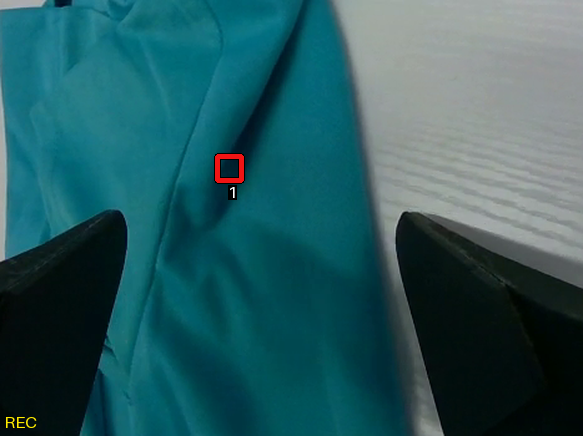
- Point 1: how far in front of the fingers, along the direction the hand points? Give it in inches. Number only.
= 1.2
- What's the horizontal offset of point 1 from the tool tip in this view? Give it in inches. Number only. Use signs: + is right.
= -0.4
